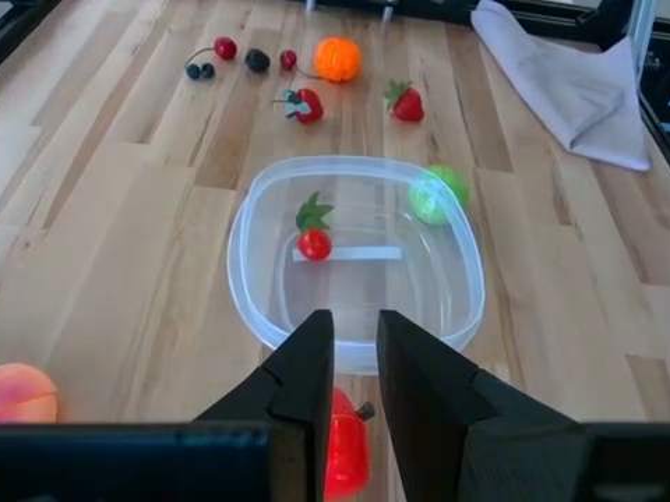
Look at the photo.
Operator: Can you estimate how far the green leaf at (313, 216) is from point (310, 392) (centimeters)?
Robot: About 31.2 centimeters apart.
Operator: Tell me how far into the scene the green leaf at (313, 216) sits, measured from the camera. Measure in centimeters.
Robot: 37.4 centimeters from the camera.
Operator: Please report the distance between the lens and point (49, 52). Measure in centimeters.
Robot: It's 48.1 centimeters away.
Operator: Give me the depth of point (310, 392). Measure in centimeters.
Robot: 6.6 centimeters from the camera.
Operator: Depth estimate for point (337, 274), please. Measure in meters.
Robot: I'd say 0.349 meters.
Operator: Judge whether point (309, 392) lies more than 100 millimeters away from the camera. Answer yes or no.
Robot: No
